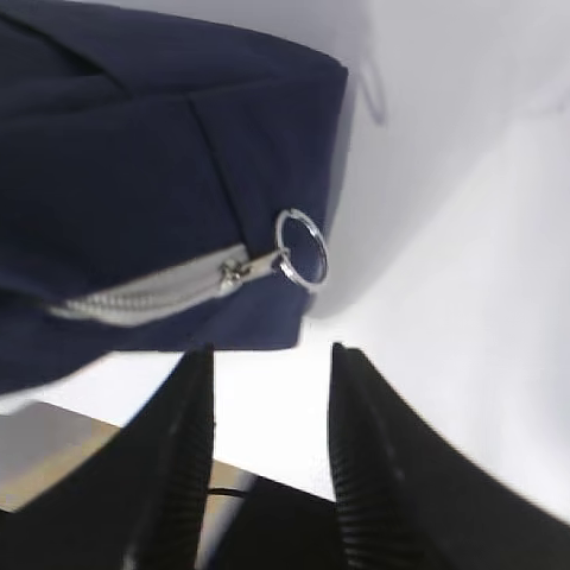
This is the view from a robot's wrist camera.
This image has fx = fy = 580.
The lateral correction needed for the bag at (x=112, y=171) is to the left.
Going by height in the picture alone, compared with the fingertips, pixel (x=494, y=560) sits lower.
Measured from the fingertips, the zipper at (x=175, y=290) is 5.1 centimeters away.
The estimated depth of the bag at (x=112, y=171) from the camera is 14.8 centimeters.
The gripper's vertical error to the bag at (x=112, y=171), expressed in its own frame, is 3.3 centimeters up.
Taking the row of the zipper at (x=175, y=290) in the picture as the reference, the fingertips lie below it.
